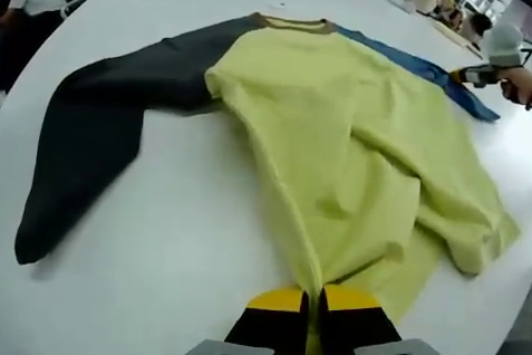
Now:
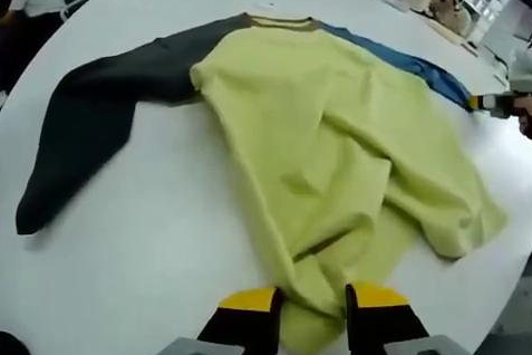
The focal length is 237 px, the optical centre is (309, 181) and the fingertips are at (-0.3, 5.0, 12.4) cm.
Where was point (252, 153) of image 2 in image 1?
[280, 172]
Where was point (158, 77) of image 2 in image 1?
[169, 82]
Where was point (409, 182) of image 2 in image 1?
[436, 199]
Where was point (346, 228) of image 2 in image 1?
[381, 254]
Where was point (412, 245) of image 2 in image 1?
[437, 263]
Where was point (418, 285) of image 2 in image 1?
[441, 304]
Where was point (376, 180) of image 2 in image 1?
[407, 201]
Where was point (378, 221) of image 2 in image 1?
[409, 244]
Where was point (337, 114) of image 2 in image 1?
[366, 129]
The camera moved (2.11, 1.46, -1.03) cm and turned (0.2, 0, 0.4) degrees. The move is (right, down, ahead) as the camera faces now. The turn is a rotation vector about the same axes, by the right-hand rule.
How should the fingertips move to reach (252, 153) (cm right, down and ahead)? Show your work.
In image 1: (280, 172)
Lens distortion: small
With the camera's turn undone = (280, 172) rotated by (-0.2, 0, -0.4) degrees = (280, 173)
Shift in x = 280 - 252 = 28 px
Pixels from centre = 280 - 309 = -29 px
Depth = (focal length × move right - pixels from centre × move ahead) / shift = (237 × 2.11 - (-29) × (-1.03)) / 28 = (500.07 - 29.87) / 28 = 470.2 / 28 = 16.8 cm
Right of the camera ≈ -4.2 cm
Down from the camera ≈ -2.0 cm
Offset = (right, down, depth) - fingertips = (-4.2, -2.0, 16.8) - (-0.3, 5.0, 12.4) = (-3.9, -7.0, 4.4) cm
Between the fingers? no
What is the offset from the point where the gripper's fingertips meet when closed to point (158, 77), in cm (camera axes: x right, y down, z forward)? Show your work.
In image 1: (169, 82)
Lens distortion: too large to triangulate
Depth by eye ≈ 17.0 cm
Right of the camera ≈ -13.8 cm
Down from the camera ≈ -9.5 cm
Offset = (right, down, depth) - fingertips = (-13.8, -9.5, 17.0) - (-0.3, 5.0, 12.4) = (-13.5, -14.5, 4.6) cm
Between the fingers? no
